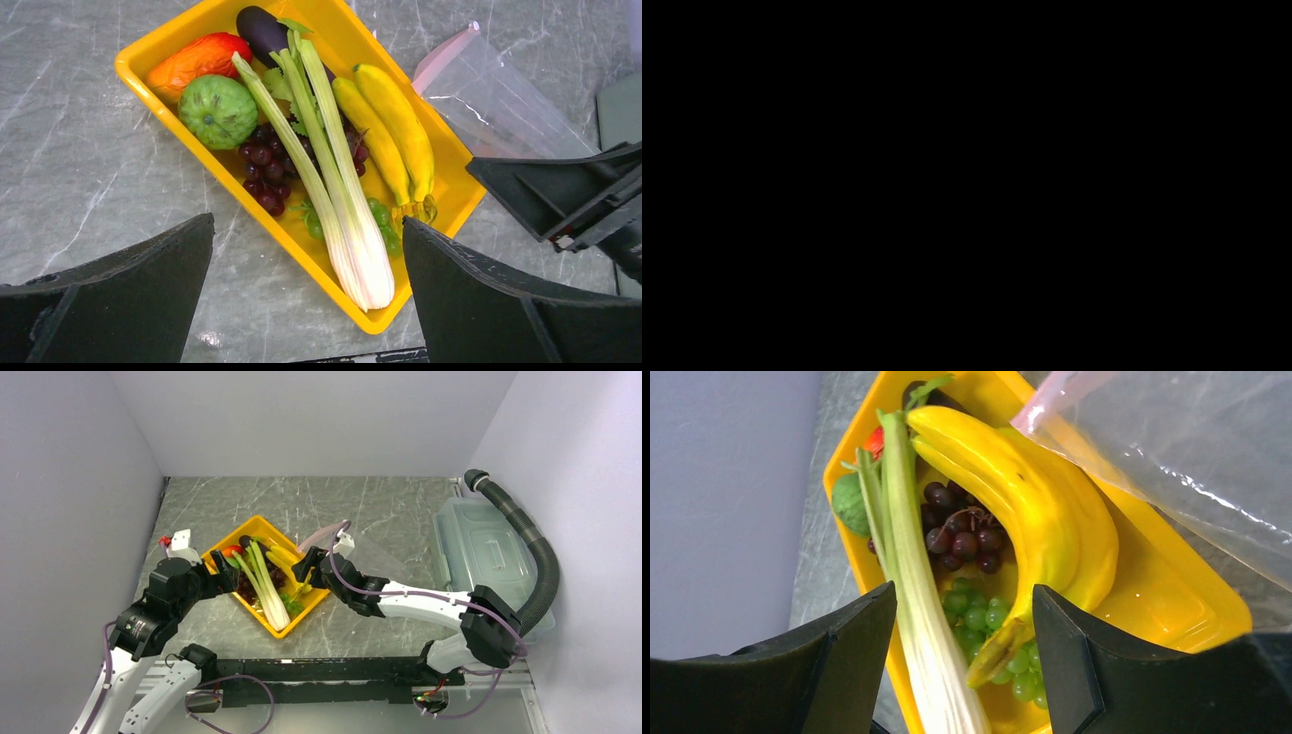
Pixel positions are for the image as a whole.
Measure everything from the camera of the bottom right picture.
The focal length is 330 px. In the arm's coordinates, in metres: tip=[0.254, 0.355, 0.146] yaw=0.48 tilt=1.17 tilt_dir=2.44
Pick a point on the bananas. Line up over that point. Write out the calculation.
Bananas: pixel (1029, 500)
Where the gripper would land: (1088, 594)
Offset right in the picture ~ -0.001 m
Offset up in the picture ~ 0.056 m
Picture right, in the arm's axes = (cos(yaw), sin(yaw)) = (cos(0.48), sin(0.48)) = (0.887, 0.462)
Picture up, in the arm's axes = (-sin(yaw), cos(yaw)) = (-0.462, 0.887)
Move = offset right * picture right + offset up * picture up = -0.001 * (0.887, 0.462) + 0.056 * (-0.462, 0.887) = (-0.027, 0.049) m
New position = tip + move = (0.254, 0.355) + (-0.027, 0.049) = (0.227, 0.404) m
Distance to move = sqrt((-0.027)**2 + 0.049**2) = 0.056 m
Lined up to begin with (within 0.02 m)? 0.056 >= 0.02, so no
